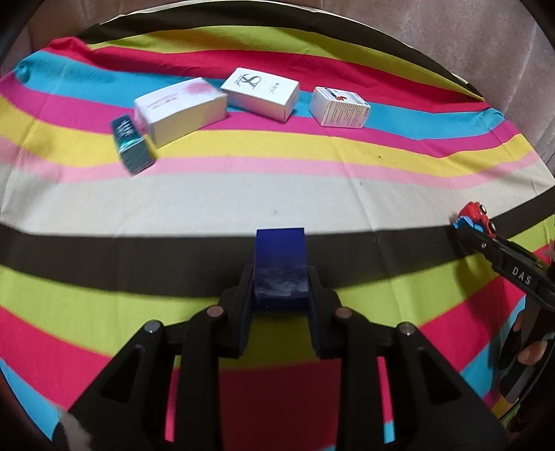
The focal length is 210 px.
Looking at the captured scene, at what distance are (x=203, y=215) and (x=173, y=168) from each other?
62mm

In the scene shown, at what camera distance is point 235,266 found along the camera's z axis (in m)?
0.133

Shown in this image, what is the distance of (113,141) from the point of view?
0.173m

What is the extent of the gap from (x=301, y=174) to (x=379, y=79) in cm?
26.3

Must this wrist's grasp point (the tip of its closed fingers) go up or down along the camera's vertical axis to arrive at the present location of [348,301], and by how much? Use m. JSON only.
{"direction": "down", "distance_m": 0.021}

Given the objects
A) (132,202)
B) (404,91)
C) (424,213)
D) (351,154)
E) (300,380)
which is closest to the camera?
(300,380)

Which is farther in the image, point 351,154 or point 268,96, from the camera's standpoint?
point 351,154

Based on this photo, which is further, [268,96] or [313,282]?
[268,96]

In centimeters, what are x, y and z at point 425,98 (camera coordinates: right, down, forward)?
(28.1, -23.4, 29.5)

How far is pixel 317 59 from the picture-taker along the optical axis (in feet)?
0.825

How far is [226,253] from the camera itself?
0.136 m

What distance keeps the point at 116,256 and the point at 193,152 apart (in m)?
0.117

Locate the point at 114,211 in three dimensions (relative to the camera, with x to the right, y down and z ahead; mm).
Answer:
(-135, -6, 135)

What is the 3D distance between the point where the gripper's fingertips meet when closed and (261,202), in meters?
0.060

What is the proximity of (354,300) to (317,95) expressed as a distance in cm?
23.7

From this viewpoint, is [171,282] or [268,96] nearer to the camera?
[171,282]

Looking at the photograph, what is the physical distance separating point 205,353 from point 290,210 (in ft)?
0.410

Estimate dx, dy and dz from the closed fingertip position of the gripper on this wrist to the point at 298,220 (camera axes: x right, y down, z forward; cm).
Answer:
(1.4, -3.3, 3.0)

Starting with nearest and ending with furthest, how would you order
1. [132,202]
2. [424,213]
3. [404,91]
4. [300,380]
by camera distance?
[300,380], [132,202], [424,213], [404,91]

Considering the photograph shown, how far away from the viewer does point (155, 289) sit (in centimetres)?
11.2

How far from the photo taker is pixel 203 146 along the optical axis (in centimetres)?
19.1

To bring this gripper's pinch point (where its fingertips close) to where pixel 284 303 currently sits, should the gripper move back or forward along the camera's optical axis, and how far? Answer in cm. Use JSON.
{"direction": "back", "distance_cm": 3.1}

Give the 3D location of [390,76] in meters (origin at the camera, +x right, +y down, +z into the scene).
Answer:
(0.189, -0.244, 0.272)

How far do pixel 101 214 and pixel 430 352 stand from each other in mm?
222

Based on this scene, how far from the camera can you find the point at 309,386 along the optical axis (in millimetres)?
96

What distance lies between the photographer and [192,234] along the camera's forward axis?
0.139 meters

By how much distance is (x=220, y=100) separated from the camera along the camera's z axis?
19.7cm
